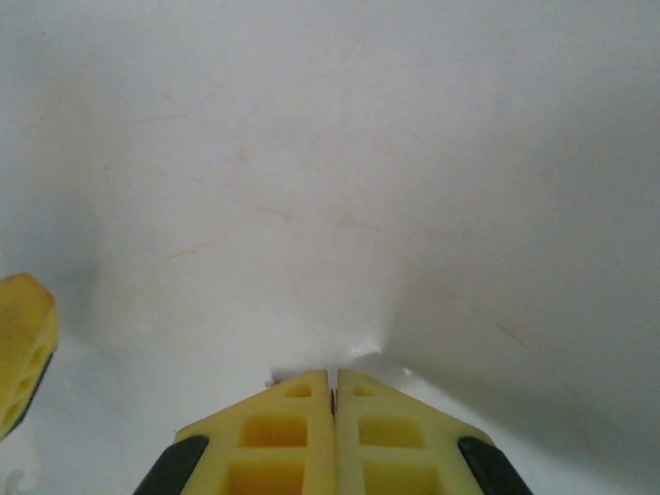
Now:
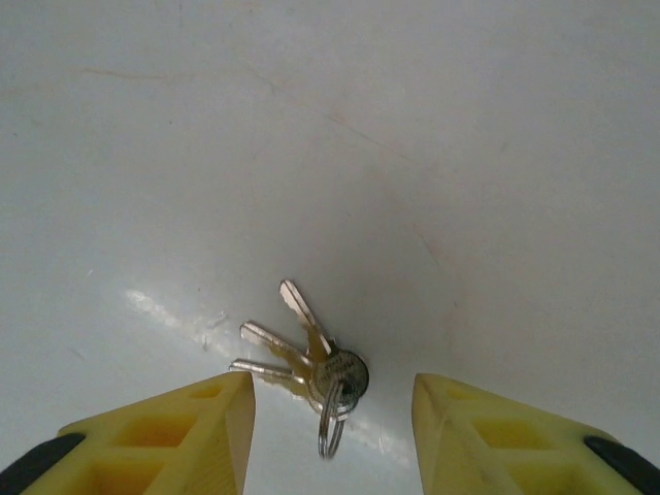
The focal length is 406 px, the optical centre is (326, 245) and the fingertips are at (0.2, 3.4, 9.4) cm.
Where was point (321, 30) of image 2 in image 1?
[300, 144]
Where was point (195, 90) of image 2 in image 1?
[232, 242]
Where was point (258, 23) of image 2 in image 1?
[251, 165]
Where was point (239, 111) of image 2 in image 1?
[268, 248]
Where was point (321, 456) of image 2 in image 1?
out of view
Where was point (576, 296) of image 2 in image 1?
out of view
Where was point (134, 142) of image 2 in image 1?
[212, 302]
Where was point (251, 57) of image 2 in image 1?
[258, 197]
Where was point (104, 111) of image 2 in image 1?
[187, 284]
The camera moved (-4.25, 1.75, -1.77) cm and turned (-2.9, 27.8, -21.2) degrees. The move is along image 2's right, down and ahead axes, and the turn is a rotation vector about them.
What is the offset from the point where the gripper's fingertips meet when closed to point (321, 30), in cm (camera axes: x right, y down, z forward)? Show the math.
Same point in image 1: (300, 144)
Lens distortion: small
With the camera's turn undone = (300, 144) rotated by (2.9, -27.8, 21.2) degrees = (134, 63)
Disparity in x = 134 - 321 = -187 px
Pixels from centre = 134 - 326 = -192 px
Depth = (focal length × move right - pixels from centre × move ahead) / disparity = (406 × (-4.25) - (-192) × (-1.77)) / (-187) = (-1725.5 - 339.84) / (-187) = -2065.34 / (-187) = 11.0 cm
Right of the camera = (x - centre x) × depth / focal length = (321 - 326) × 11.0 / 406 = -0.1 cm
Down from the camera = (y - centre y) × depth / focal length = (30 - 245) × 11.0 / 406 = -5.8 cm
From the fingertips = (right, down, depth) - fingertips = (-0.1, -5.8, 11.0) - (0.2, 3.4, 9.4) = (-0.3, -9.2, 1.6) cm
Between the fingers? no
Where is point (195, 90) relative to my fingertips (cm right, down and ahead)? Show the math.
Same point in image 1: (232, 242)
Lens distortion: small
With the camera's turn undone = (232, 242) rotated by (2.9, -27.8, 21.2) degrees = (-5, 131)
Disparity in x = -5 - 195 = -200 px
Pixels from centre = -5 - 326 = -331 px
Depth = (focal length × move right - pixels from centre × move ahead) / disparity = (406 × (-4.25) - (-331) × (-1.77)) / (-200) = (-1725.5 - 585.87) / (-200) = -2311.37 / (-200) = 11.6 cm
Right of the camera = (x - centre x) × depth / focal length = (195 - 326) × 11.6 / 406 = -3.7 cm
Down from the camera = (y - centre y) × depth / focal length = (90 - 245) × 11.6 / 406 = -4.4 cm
From the fingertips = (right, down, depth) - fingertips = (-3.7, -4.4, 11.6) - (0.2, 3.4, 9.4) = (-3.9, -7.8, 2.2) cm
Between the fingers? no
